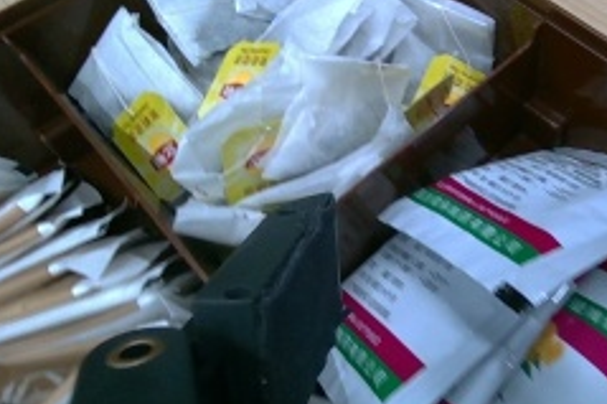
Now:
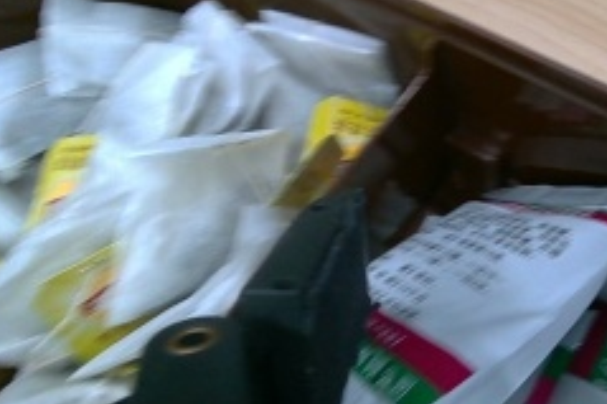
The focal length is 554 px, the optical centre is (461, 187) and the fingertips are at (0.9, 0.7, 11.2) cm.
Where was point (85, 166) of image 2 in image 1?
[271, 60]
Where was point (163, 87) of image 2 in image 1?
[333, 18]
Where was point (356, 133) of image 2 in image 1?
[458, 85]
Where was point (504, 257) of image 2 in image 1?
[581, 188]
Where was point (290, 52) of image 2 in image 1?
[422, 14]
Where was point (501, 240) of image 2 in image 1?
[577, 177]
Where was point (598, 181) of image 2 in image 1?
out of view
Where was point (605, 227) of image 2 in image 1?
out of view
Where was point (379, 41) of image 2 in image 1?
[492, 19]
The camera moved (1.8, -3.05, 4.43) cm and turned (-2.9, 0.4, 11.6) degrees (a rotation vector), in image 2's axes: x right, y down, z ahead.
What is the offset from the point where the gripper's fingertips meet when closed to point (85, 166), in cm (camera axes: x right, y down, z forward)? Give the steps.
Same point in image 1: (271, 60)
Lens distortion: small
With the camera's turn undone = (271, 60) rotated by (2.9, -0.4, -11.6) degrees = (240, 72)
Shift in x = 240 - 85 = 155 px
Pixels from centre = 240 - 461 = -221 px
Depth = (focal length * move right - pixels from centre * move ahead) / shift = (554 * 1.8 - (-221) * 4.43) / 155 = (997.2 - (-979.03)) / 155 = 1976.23 / 155 = 12.7 cm
Right of the camera = (x - centre x) * depth / focal length = (85 - 461) * 12.7 / 554 = -8.6 cm
Down from the camera = (y - centre y) * depth / focal length = (166 - 187) * 12.7 / 554 = -0.5 cm
Offset = (right, down, depth) - fingertips = (-8.6, -0.5, 12.7) - (0.9, 0.7, 11.2) = (-9.5, -1.2, 1.5) cm
If I closed now, would that point be between the fingertips? no
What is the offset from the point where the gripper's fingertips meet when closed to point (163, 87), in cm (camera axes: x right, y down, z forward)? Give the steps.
Same point in image 1: (333, 18)
Lens distortion: small
With the camera's turn undone = (333, 18) rotated by (2.9, -0.4, -11.6) degrees = (292, 17)
Shift in x = 292 - 163 = 129 px
Pixels from centre = 292 - 461 = -169 px
Depth = (focal length * move right - pixels from centre * move ahead) / shift = (554 * 1.8 - (-169) * 4.43) / 129 = (997.2 - (-748.67)) / 129 = 1745.87 / 129 = 13.5 cm
Right of the camera = (x - centre x) * depth / focal length = (163 - 461) * 13.5 / 554 = -7.3 cm
Down from the camera = (y - centre y) * depth / focal length = (87 - 187) * 13.5 / 554 = -2.4 cm
Offset = (right, down, depth) - fingertips = (-7.3, -2.4, 13.5) - (0.9, 0.7, 11.2) = (-8.2, -3.1, 2.3) cm
If I closed now, would that point be between the fingertips? no
